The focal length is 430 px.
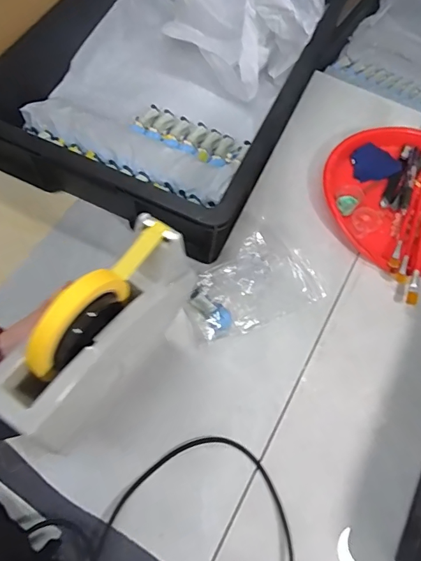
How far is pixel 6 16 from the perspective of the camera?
53.5cm

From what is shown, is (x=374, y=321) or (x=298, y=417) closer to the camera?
(x=298, y=417)

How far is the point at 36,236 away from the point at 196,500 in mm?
399

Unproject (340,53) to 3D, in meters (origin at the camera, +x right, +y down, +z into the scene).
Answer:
(0.340, -0.596, 1.112)

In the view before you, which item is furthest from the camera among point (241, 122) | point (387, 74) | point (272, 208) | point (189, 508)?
point (387, 74)

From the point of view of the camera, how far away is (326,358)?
0.566 m

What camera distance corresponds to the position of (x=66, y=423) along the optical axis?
501mm

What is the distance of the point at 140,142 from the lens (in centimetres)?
63.1

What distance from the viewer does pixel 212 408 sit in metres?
0.529

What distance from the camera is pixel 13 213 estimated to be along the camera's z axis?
60.6cm

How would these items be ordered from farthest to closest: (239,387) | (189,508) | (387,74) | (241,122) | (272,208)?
(387,74) → (241,122) → (272,208) → (239,387) → (189,508)

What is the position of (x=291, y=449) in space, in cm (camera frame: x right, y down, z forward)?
(9.1, 19.2, 52.0)

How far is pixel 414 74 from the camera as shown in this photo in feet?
3.549

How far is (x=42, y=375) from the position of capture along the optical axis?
0.332 meters

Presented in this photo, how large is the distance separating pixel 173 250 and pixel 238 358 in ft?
0.703

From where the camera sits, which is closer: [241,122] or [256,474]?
[256,474]

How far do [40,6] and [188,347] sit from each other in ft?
1.809

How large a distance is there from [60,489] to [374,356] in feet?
1.338

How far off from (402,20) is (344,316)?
0.968m

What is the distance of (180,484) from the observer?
1.633 feet

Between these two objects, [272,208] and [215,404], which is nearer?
[215,404]

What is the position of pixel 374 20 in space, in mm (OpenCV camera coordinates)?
(439, -703, 1141)

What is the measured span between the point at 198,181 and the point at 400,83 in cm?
73.1
